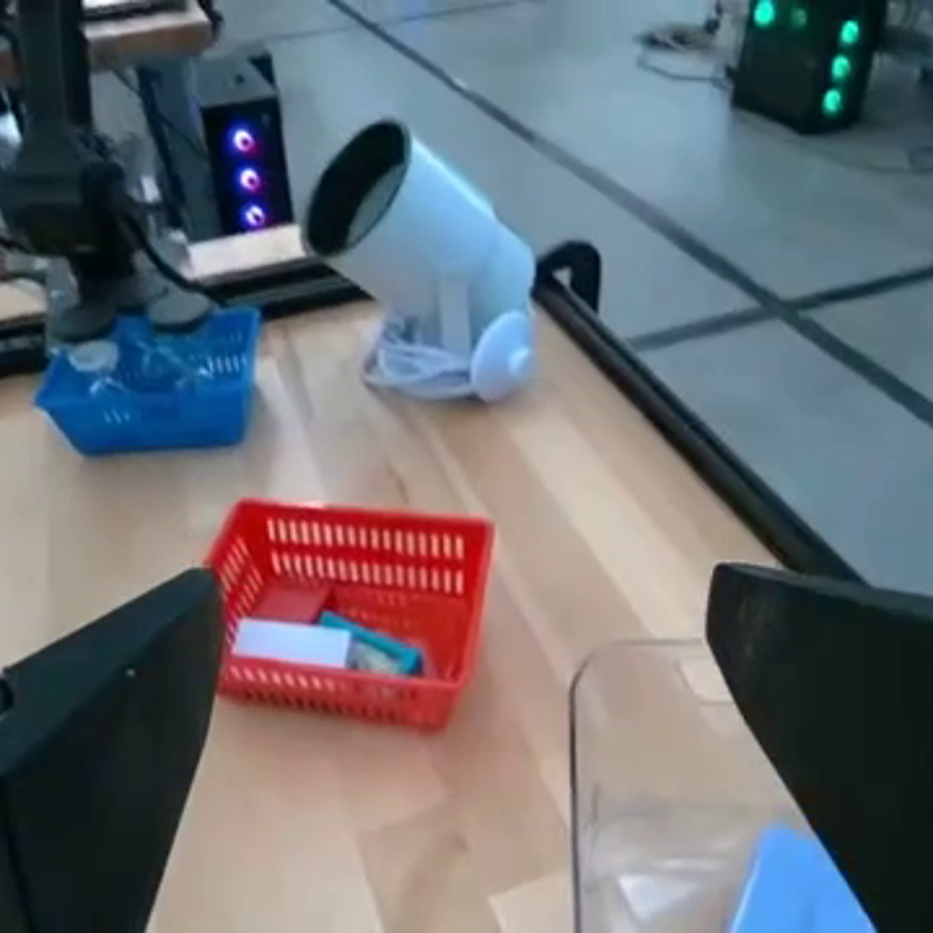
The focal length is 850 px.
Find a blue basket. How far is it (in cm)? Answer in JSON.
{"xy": [151, 413], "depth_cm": 60.0}
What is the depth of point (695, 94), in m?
3.682
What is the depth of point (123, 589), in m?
0.525
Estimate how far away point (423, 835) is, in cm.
39.4
